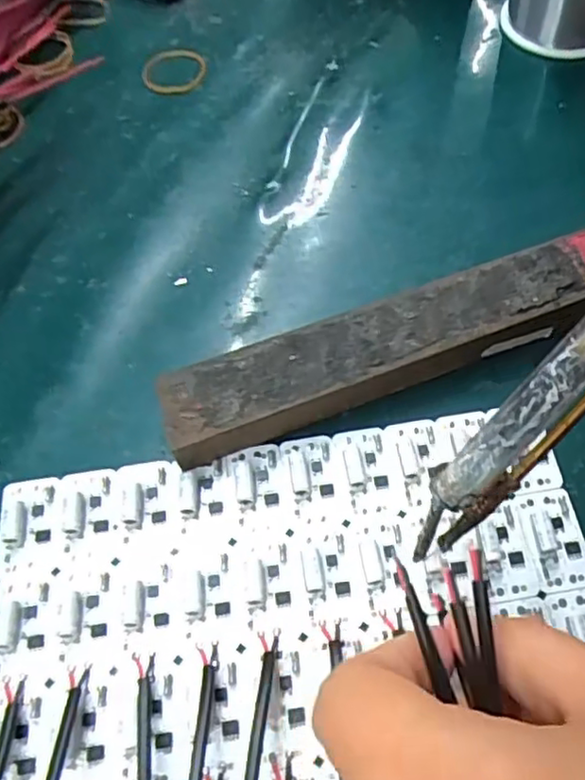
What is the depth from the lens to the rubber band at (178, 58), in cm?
34.9
